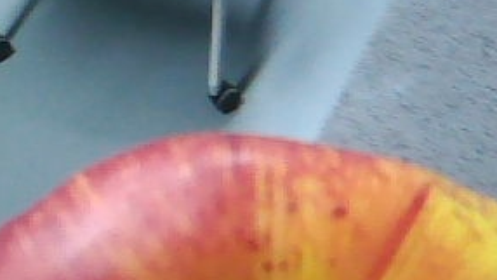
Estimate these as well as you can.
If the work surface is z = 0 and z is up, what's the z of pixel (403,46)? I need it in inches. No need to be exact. 0 inches
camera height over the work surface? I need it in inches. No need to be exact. 17 inches
